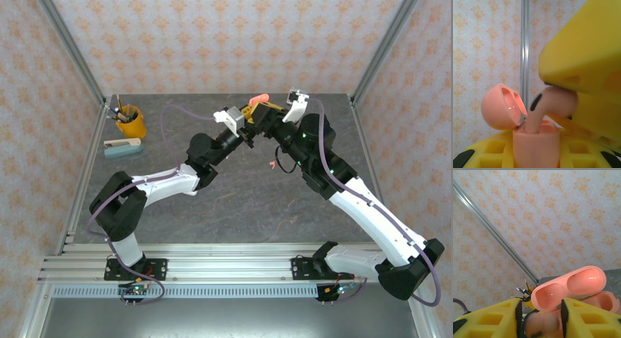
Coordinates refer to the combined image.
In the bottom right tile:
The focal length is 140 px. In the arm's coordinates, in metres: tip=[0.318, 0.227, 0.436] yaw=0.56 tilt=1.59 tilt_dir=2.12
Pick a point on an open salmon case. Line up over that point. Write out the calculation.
Open salmon case: at (575, 287)
Going straight down, the gripper lands at: (558, 321)
Gap right in the picture ≈ 0.023 m
Gap up in the picture ≈ 0.018 m
Picture right, in the arm's axes = (cos(yaw), sin(yaw)) = (cos(0.56), sin(0.56)) = (0.847, 0.531)
Picture up, in the arm's axes = (-sin(yaw), cos(yaw)) = (-0.531, 0.847)
Move = gap right * picture right + gap up * picture up = 0.023 * (0.847, 0.531) + 0.018 * (-0.531, 0.847) = (0.010, 0.027) m
New position = tip + move = (0.318, 0.227) + (0.010, 0.027) = (0.328, 0.254) m
Length of the move = sqrt(0.010^2 + 0.027^2) = 0.029 m
Lined up already (within 0.02 m)? 0.029 >= 0.02, so no
